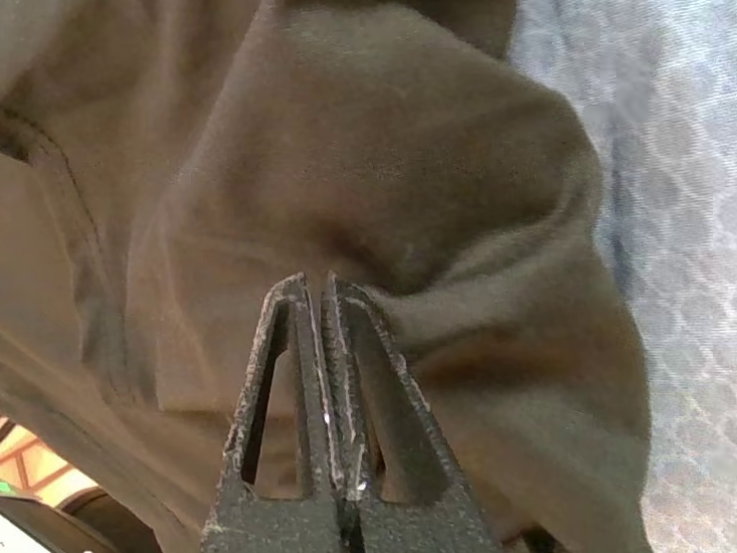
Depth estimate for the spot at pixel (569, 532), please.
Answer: ~13.1 cm
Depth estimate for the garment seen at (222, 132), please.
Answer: ~12.7 cm
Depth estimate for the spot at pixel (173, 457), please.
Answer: ~21.1 cm
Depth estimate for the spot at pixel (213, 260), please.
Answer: ~14.2 cm
